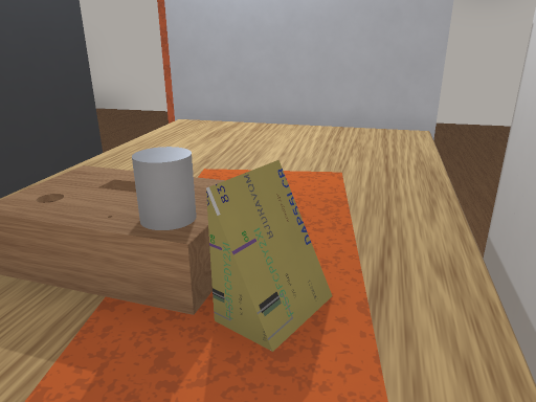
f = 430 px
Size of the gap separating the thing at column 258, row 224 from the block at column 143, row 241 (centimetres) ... 1.9
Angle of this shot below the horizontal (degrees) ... 22
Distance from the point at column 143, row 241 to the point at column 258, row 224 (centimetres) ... 9.0
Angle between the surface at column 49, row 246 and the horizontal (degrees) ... 90
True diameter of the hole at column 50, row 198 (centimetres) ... 2.4
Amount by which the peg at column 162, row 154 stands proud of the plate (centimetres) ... 5.6
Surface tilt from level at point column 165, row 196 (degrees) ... 90
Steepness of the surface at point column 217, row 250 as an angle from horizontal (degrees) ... 90
